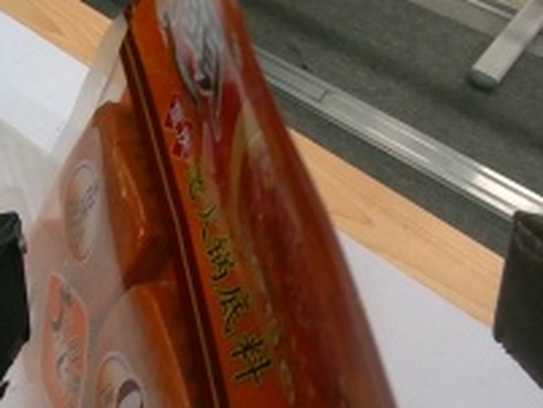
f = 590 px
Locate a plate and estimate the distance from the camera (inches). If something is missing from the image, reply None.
None
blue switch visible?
No
